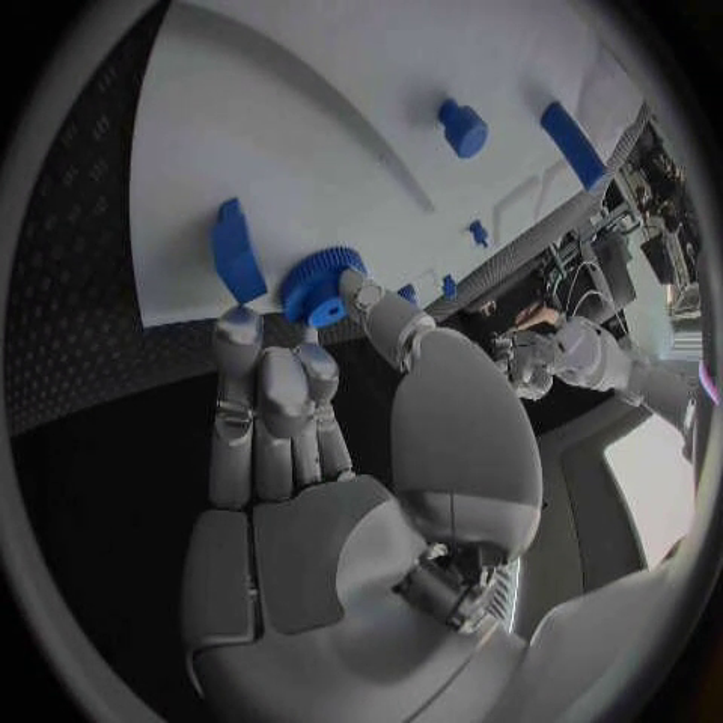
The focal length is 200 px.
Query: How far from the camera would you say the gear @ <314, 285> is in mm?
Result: Approximately 117 millimetres.
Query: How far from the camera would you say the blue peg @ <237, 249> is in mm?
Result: Approximately 52 millimetres.
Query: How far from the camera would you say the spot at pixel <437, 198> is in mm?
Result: Approximately 109 millimetres.
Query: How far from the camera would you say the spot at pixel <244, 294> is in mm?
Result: Approximately 66 millimetres.
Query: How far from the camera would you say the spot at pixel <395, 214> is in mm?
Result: Approximately 111 millimetres.
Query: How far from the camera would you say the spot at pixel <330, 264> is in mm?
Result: Approximately 109 millimetres.
